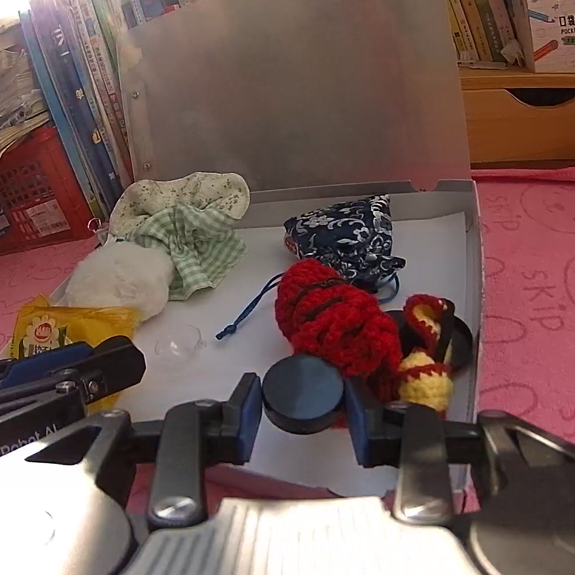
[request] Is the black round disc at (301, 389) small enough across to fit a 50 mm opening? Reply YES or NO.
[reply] YES
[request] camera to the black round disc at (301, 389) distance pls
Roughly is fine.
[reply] Approx. 126 mm
